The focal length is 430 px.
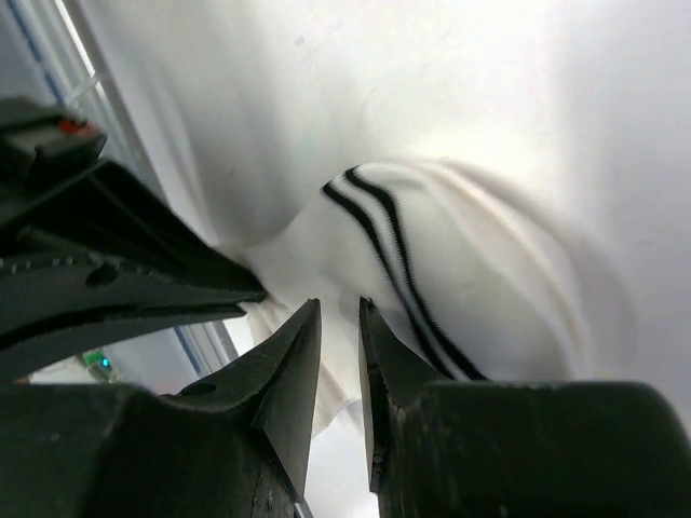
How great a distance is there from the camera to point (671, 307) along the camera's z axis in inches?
3.33

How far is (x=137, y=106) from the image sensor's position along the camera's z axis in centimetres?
20.3

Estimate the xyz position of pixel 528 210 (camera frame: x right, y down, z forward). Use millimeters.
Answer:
(39, -10, 96)

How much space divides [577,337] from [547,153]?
0.046 m

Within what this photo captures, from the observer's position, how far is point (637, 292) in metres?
0.088

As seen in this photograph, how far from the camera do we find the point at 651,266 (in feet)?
0.274

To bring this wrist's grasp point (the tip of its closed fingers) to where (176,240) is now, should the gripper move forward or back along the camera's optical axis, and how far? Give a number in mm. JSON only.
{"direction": "forward", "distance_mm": 21}

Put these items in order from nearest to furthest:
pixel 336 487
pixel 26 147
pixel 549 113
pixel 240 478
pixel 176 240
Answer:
pixel 240 478
pixel 549 113
pixel 26 147
pixel 176 240
pixel 336 487

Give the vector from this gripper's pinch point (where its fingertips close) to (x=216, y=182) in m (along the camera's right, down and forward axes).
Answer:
(-0.055, -0.051, 0.037)

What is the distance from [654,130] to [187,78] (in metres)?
0.155

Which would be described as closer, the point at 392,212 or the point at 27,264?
the point at 27,264

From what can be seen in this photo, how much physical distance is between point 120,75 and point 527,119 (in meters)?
0.195

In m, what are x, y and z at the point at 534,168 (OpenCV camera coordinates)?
(0.038, -0.019, 0.090)

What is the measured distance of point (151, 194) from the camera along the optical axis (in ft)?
0.546

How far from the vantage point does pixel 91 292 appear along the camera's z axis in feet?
0.393

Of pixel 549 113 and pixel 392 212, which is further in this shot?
pixel 392 212

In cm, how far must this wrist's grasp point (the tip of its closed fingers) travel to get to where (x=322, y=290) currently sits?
1.9

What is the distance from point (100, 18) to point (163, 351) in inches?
11.69

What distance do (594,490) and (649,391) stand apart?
0.010 metres

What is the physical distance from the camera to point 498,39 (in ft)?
0.271

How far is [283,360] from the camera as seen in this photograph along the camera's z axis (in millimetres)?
94

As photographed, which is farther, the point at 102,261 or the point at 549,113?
the point at 102,261

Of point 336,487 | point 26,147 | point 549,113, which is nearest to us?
point 549,113

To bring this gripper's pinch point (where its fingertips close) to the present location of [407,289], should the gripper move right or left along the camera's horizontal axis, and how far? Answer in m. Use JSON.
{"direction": "right", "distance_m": 0.022}

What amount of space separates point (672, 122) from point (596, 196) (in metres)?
0.018

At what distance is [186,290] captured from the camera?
151mm

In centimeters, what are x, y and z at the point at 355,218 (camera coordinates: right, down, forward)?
(0.0, -1.2, 13.5)
